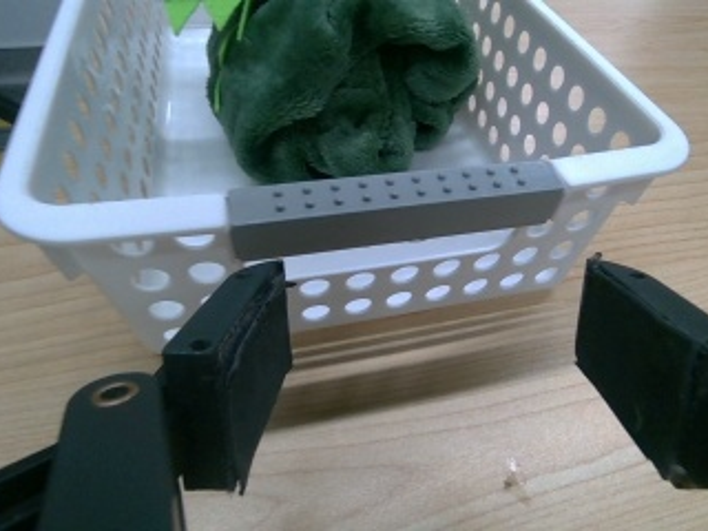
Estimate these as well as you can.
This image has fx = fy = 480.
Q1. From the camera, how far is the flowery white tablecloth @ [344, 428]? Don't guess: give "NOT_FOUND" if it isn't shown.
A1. NOT_FOUND

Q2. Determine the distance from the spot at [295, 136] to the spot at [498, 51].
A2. 0.10 metres.

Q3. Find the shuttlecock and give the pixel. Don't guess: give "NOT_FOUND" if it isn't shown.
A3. NOT_FOUND

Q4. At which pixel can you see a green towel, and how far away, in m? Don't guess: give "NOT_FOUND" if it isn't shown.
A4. [341, 76], 0.18 metres

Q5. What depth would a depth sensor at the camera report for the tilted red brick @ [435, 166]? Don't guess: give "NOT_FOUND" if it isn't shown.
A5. NOT_FOUND

